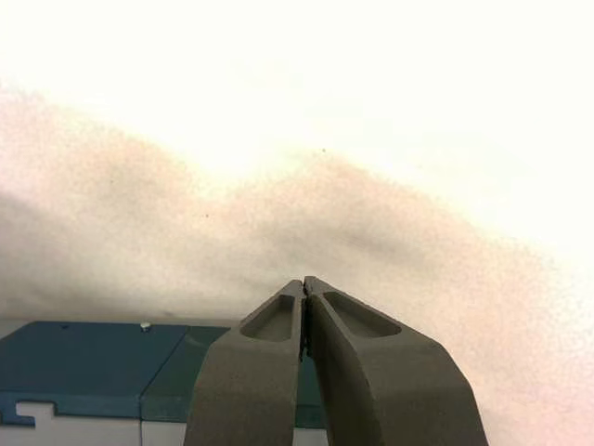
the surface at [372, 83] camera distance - 22.6 centimetres
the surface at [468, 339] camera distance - 24.2 centimetres
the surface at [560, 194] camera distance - 23.1 centimetres
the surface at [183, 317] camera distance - 24.5 centimetres
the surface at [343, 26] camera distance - 22.2 centimetres
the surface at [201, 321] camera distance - 24.5 centimetres
